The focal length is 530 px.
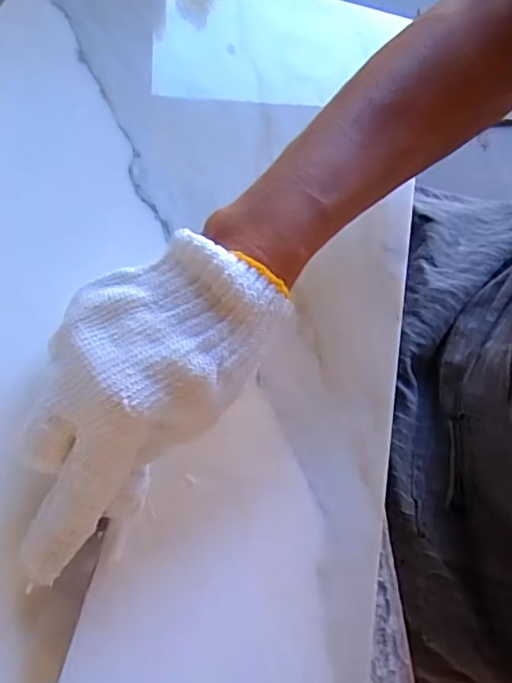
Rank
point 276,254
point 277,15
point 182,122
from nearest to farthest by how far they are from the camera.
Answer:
1. point 276,254
2. point 182,122
3. point 277,15

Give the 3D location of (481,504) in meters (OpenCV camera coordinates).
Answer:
(0.138, 0.100, 0.352)

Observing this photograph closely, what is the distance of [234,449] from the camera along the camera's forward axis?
0.858 ft

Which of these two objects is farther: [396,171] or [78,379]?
[396,171]

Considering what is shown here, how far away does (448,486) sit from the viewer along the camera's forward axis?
1.199 ft

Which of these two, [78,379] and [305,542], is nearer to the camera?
[78,379]

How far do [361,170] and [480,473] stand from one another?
21.1 cm

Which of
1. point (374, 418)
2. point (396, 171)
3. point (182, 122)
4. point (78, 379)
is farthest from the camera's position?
point (182, 122)

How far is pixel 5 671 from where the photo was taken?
0.213 metres

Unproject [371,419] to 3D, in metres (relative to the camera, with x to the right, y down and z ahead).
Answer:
(0.059, 0.040, 0.287)

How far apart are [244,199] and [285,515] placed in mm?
148

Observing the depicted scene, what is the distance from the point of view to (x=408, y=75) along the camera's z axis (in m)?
0.245

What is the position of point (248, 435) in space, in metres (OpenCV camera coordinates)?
(-0.005, 0.045, 0.265)

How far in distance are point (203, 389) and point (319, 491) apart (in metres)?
0.092

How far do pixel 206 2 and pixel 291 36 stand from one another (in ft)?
0.222

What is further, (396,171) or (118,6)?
(118,6)

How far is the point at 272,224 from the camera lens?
0.744 feet

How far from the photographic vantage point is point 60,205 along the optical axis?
0.301 meters

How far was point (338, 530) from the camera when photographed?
0.857 feet

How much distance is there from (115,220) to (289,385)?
13.8cm

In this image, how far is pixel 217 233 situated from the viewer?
230 mm

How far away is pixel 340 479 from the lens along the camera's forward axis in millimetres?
271

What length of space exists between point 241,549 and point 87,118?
0.886 feet
